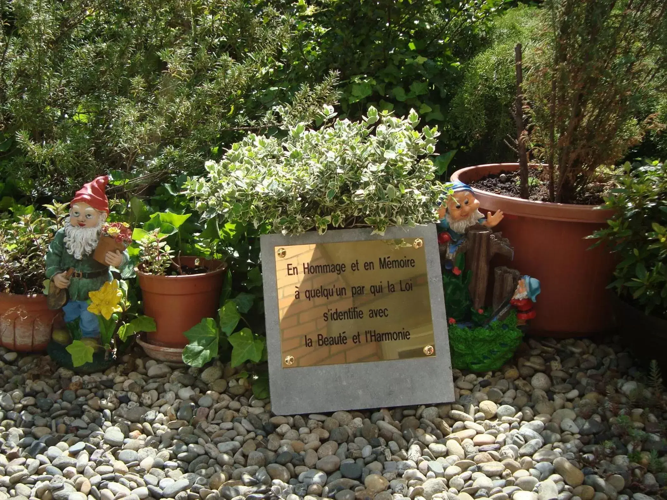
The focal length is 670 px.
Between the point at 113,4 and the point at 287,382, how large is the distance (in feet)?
7.87

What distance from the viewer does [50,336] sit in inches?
128

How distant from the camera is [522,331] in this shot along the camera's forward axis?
318 cm

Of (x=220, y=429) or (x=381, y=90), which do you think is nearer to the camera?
(x=220, y=429)

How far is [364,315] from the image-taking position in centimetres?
293

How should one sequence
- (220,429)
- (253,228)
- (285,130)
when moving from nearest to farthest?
(220,429) < (253,228) < (285,130)

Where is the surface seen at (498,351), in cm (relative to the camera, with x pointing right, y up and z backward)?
(76, -47, -310)

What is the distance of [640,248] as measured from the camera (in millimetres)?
2980

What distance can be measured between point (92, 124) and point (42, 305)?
3.58ft

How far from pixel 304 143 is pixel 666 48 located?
1.69m

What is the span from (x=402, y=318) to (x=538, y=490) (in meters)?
0.89

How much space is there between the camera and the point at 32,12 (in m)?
3.46

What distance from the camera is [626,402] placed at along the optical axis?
2902 mm

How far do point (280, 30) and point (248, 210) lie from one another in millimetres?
1565

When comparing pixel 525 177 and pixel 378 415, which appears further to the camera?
pixel 525 177

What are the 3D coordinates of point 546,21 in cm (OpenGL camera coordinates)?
(104, 112, -329)

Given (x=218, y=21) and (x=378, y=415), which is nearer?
(x=378, y=415)

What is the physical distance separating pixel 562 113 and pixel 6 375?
2.94 metres

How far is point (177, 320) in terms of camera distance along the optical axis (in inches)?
124

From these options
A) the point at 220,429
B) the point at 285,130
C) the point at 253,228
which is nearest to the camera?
the point at 220,429

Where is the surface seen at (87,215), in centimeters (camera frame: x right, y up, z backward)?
(-106, 15, -288)

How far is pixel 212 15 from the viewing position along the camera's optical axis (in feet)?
13.3

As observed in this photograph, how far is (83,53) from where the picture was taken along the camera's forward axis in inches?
141
